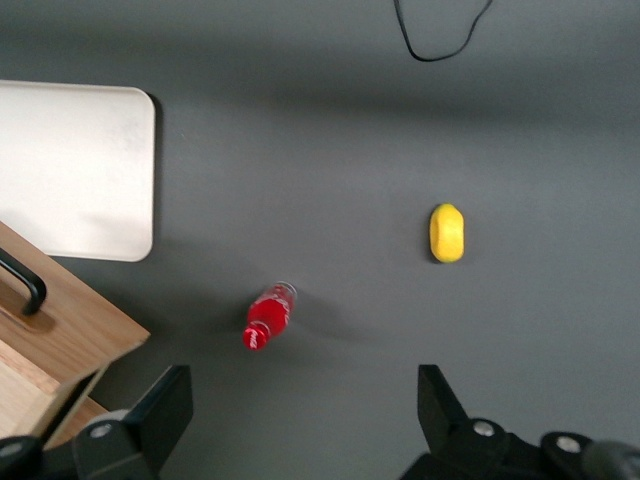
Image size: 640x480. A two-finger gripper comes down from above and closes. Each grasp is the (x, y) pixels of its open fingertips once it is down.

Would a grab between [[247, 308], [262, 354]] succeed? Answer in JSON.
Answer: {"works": true}

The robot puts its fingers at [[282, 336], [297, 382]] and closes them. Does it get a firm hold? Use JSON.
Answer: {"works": false, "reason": "misses"}

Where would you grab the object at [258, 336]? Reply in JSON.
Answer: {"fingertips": [[241, 319], [278, 341]]}

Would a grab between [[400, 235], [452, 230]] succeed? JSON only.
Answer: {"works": false, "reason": "finger_hits_object"}

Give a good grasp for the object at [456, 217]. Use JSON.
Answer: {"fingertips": [[424, 231], [464, 232]]}

